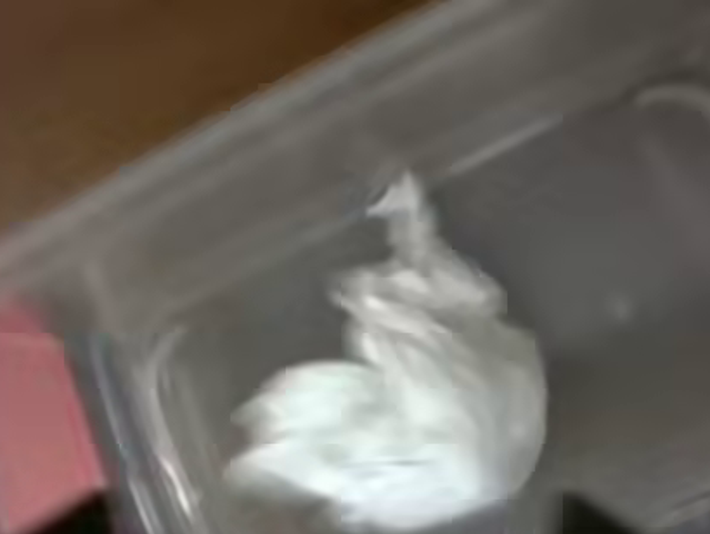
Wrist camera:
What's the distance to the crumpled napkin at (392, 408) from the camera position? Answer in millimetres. About 216 millimetres
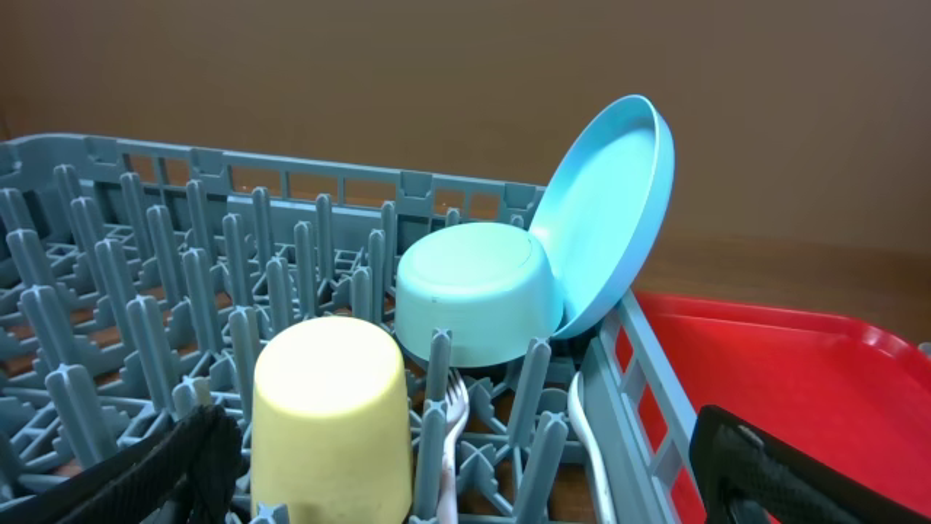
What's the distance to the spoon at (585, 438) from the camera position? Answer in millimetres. About 266 millimetres
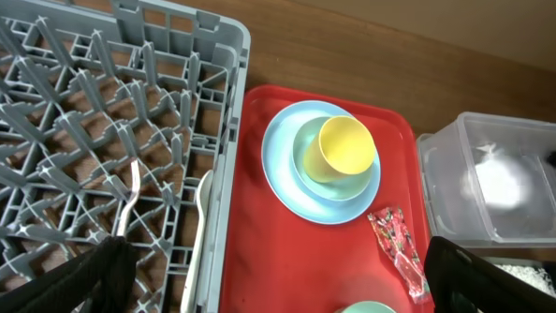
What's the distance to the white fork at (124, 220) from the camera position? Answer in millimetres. About 334 millimetres
